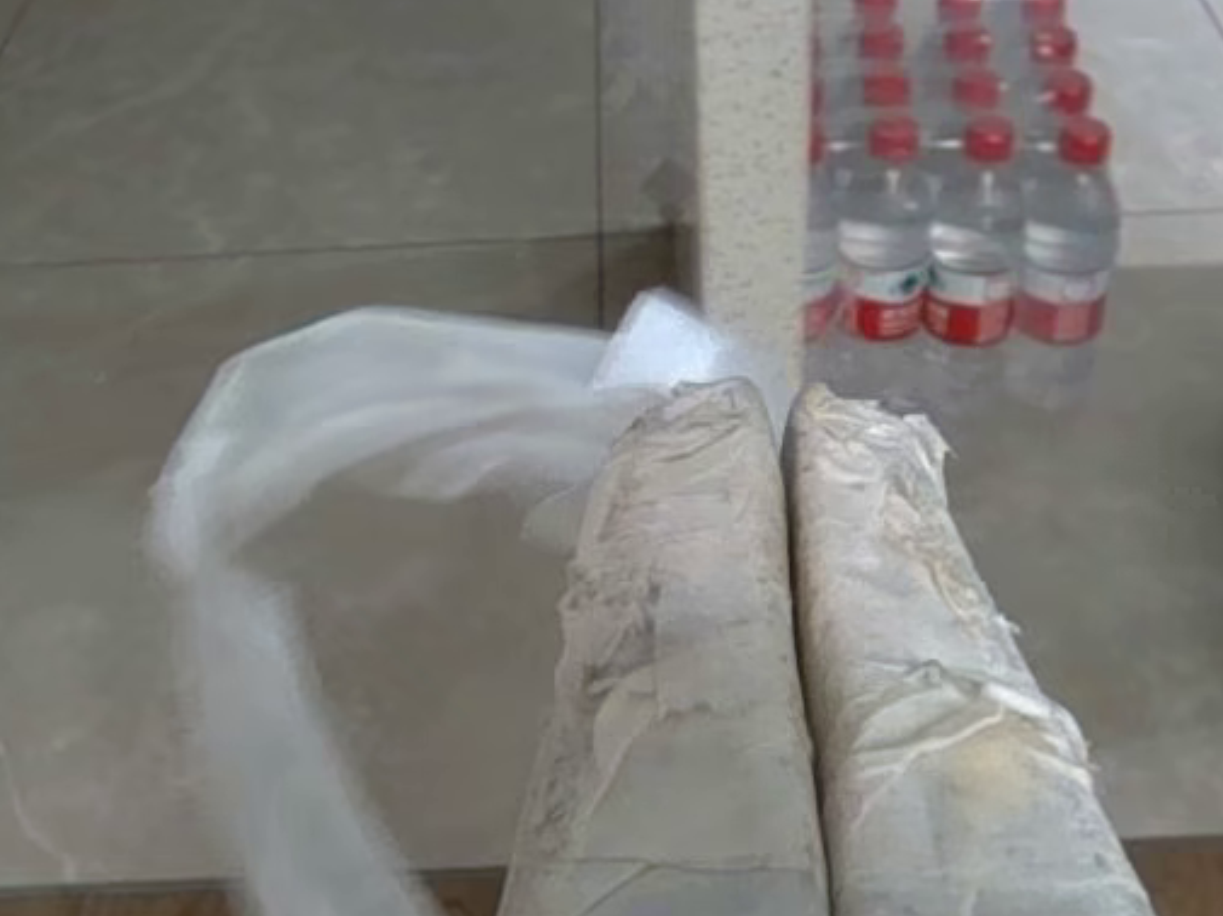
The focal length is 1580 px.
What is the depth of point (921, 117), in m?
1.042
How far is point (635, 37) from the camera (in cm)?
155.5
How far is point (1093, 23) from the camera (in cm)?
154.3
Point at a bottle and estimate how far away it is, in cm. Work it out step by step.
Location: (1069, 248)
Opposite edges: (1060, 341), (1081, 117)
Size in the image = √((1081 − 1060)² + (341 − 117)²) = 225 px
Physical size ≈ 15.0 cm
Depth = focal length × physical size ÷ size in the image = 1580 × 15.0 ÷ 225 = 105.3 cm
